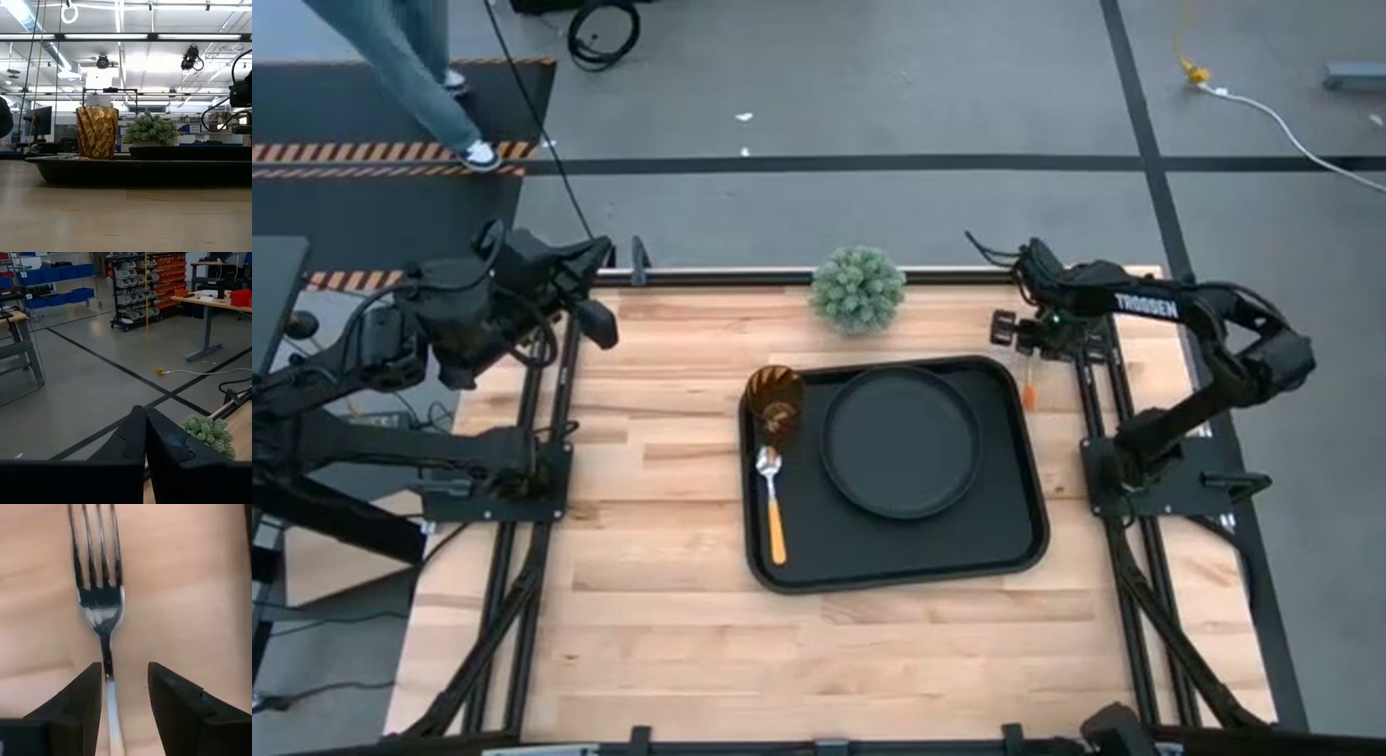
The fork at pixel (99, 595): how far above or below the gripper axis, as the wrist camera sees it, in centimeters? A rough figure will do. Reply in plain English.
Moving 3 centimetres up aligns it.
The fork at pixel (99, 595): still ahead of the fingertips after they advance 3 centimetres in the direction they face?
no
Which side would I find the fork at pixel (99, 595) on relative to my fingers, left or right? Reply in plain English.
Confirmed: left.
